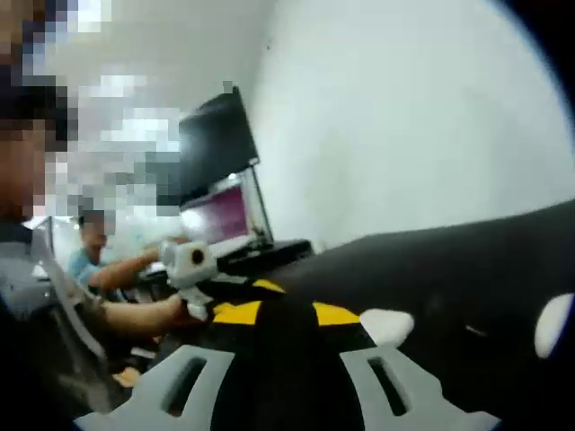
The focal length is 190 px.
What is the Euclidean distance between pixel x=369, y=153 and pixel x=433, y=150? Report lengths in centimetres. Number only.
27.1

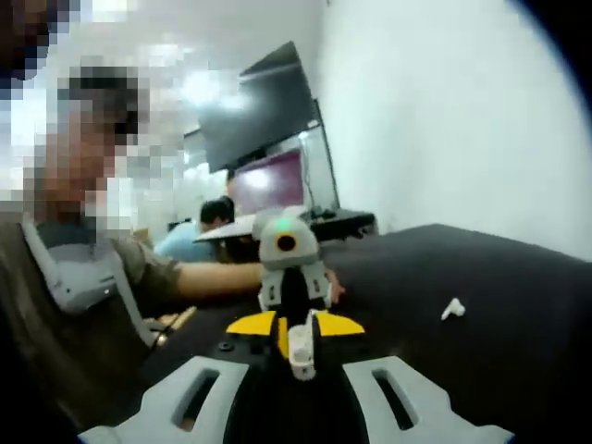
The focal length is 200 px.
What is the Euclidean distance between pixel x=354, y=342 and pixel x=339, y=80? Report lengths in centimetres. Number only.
166.1

